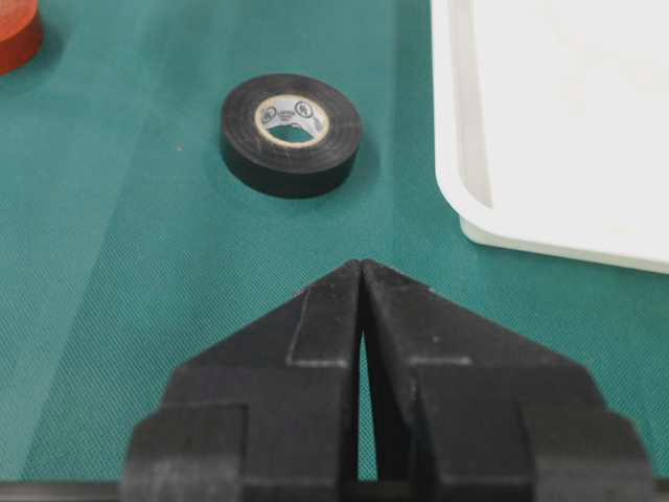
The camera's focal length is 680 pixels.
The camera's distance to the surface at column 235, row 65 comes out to 38 cm.
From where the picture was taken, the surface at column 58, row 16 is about 38 cm away.
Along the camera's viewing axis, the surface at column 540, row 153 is 38 cm out.
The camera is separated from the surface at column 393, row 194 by 34 cm.
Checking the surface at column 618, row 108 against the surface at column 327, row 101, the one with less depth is the surface at column 327, row 101.
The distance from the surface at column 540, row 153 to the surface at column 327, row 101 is 12 cm.
